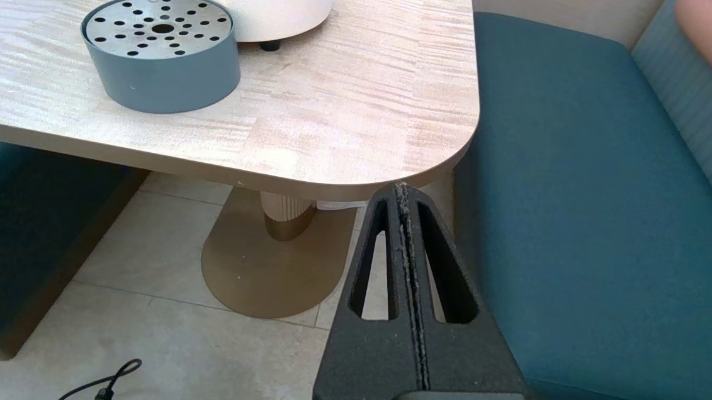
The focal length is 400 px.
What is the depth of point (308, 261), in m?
1.110
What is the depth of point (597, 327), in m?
0.612
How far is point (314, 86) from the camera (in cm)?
39.0
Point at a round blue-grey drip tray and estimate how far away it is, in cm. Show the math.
Location: (157, 36)
Edges: (94, 63), (234, 42)
Size in pixels = √((234 - 94)² + (63 - 42)²) = 142 px
True size ≈ 11.0 cm
Distance = focal length · true size / size in pixels = 400 · 11.0 / 142 = 31.0 cm
